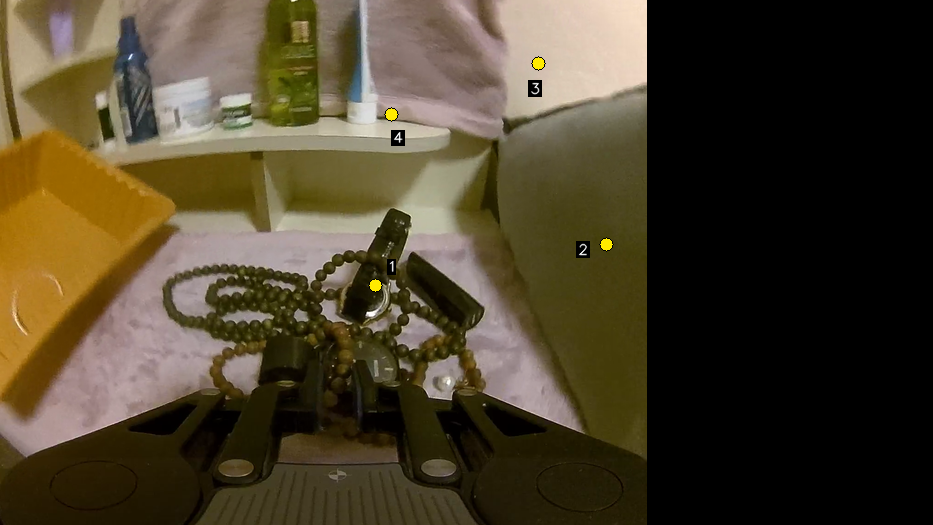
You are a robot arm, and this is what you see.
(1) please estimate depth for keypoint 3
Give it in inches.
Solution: About 11.4 inches
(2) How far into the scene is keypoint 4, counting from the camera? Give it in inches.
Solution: About 12.5 inches
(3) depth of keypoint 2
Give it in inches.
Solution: About 5.8 inches
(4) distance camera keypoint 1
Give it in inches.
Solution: About 8.8 inches
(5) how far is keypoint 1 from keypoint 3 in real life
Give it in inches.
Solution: About 13.0 inches
